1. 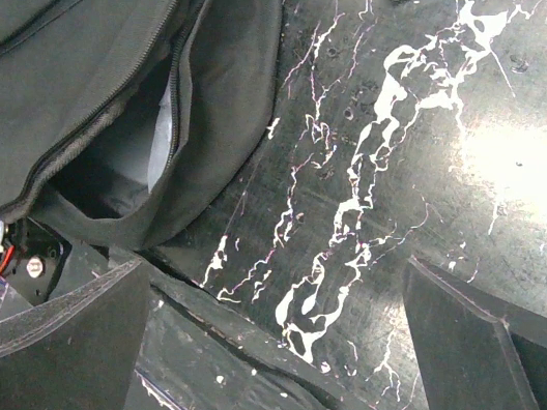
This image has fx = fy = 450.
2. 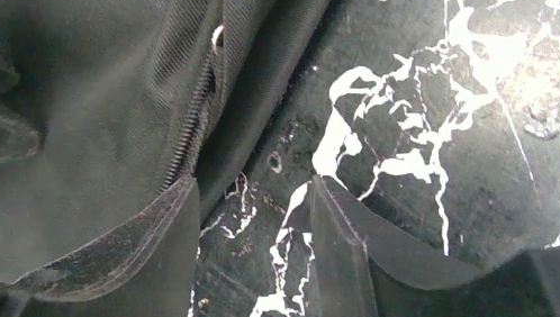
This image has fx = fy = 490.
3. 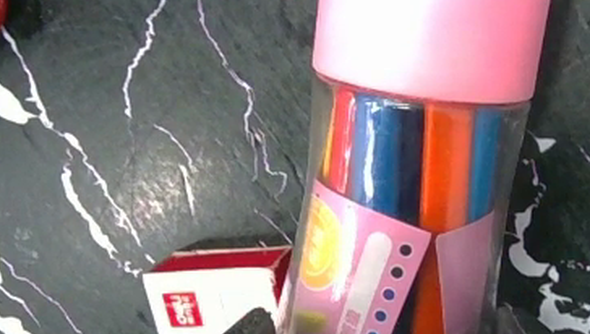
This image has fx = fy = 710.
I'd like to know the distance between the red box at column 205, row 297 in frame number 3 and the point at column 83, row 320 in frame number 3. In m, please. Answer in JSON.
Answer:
{"result_m": 0.058}
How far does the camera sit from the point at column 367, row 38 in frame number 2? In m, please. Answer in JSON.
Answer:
{"result_m": 0.197}
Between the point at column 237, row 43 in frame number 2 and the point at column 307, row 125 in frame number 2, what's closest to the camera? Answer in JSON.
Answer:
{"result": "point at column 237, row 43 in frame number 2"}
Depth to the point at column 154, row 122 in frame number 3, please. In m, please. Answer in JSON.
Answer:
{"result_m": 0.190}
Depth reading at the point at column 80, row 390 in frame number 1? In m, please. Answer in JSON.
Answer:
{"result_m": 0.098}
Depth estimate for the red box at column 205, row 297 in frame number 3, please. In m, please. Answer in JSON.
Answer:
{"result_m": 0.180}
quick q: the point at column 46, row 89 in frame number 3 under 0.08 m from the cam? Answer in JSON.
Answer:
{"result": false}
